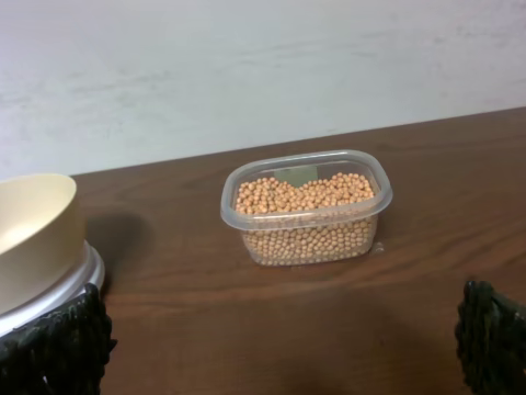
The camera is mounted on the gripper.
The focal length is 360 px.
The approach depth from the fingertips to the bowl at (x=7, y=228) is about 0.255 m.
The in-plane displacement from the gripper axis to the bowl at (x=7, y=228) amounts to 0.292 m left and 0.118 m down.
